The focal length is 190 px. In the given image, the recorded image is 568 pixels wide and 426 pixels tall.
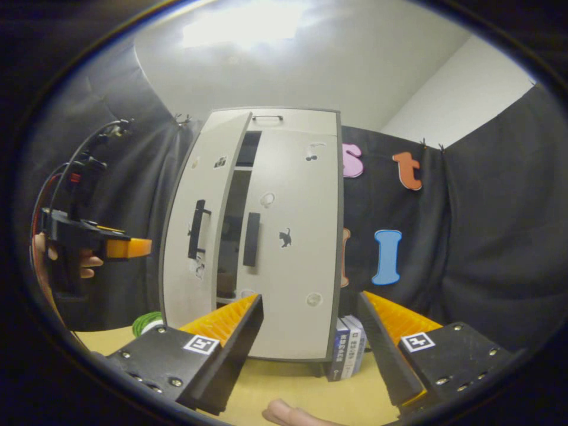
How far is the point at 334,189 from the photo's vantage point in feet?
1.75

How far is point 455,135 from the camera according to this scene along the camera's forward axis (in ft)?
2.93

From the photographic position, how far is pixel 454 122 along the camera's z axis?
2.945 ft

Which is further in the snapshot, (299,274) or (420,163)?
(420,163)

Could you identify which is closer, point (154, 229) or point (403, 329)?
point (403, 329)

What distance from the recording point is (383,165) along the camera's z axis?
93.4cm

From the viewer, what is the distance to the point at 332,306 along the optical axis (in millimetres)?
427

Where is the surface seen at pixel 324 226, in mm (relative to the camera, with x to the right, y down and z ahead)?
(109, 43, 500)

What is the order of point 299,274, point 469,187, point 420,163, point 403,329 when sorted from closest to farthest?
point 403,329, point 299,274, point 469,187, point 420,163

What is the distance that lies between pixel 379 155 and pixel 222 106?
1.81 meters

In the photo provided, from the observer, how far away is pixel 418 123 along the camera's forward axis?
4.556ft

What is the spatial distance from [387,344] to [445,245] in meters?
1.13

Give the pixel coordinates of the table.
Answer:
(296, 390)

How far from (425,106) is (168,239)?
7.759 feet

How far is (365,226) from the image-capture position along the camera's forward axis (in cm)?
85.1

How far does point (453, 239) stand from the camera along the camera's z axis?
0.75 meters

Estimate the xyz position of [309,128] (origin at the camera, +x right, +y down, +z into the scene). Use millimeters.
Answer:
(82, -342, 607)

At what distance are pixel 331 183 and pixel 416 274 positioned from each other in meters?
0.75
